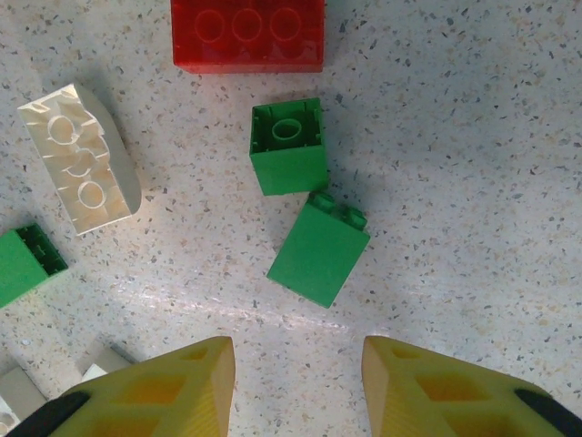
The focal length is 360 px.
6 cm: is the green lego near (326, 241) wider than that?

Nope.

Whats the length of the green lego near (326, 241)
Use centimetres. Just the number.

4.8

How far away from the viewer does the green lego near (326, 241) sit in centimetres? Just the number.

15.3

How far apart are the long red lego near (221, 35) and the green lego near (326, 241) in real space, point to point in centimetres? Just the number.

9.7

